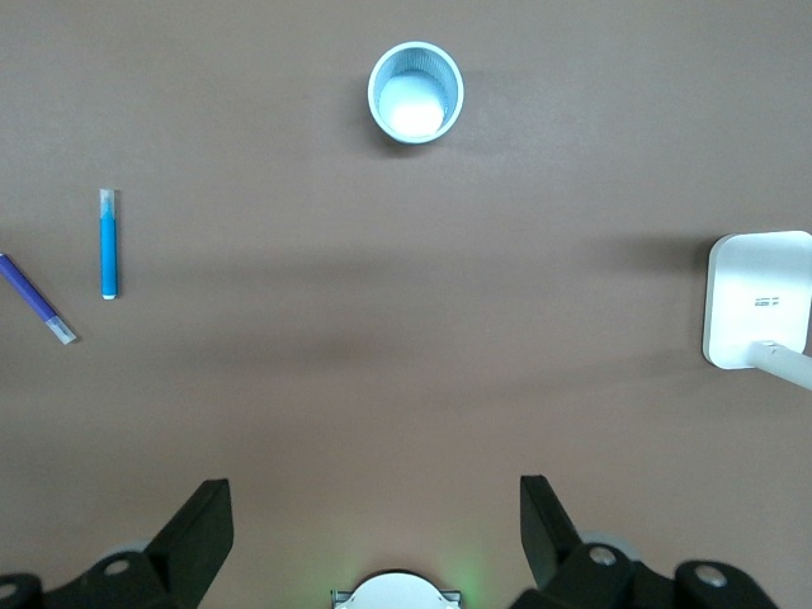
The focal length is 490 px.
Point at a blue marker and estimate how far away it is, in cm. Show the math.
Pixel: (109, 244)
Opposite edges: (109, 189), (109, 298)
Size in pixels = 298 - 189 = 109 px
Physical size: about 12.9 cm
Depth = focal length * physical size / size in pixels = 490 * 12.9 / 109 = 58.0 cm
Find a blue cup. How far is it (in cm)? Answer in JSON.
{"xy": [414, 91], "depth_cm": 54.5}
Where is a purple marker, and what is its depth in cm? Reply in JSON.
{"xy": [37, 297], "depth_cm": 59.6}
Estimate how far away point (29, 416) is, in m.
0.642
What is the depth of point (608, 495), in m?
0.669
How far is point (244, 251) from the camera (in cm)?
59.0
